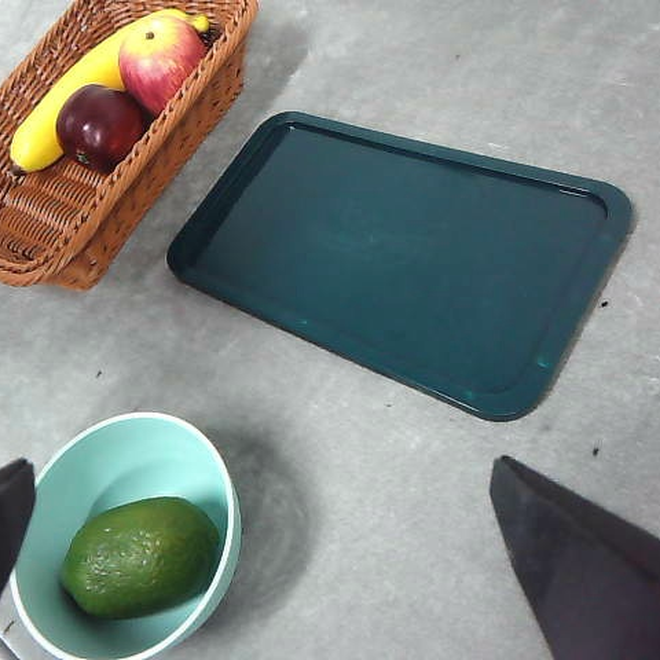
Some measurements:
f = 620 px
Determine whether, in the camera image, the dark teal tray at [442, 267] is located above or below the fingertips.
above
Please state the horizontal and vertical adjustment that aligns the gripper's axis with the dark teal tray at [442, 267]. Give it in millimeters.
109 right / 30 down
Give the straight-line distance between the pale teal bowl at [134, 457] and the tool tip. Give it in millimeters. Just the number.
249
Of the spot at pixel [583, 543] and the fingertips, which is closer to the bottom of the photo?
the spot at pixel [583, 543]
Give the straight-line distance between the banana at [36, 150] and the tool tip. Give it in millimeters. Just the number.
449
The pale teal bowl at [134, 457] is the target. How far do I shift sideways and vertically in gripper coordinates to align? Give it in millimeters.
74 left / 126 down
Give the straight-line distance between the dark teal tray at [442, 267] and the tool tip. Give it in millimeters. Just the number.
284
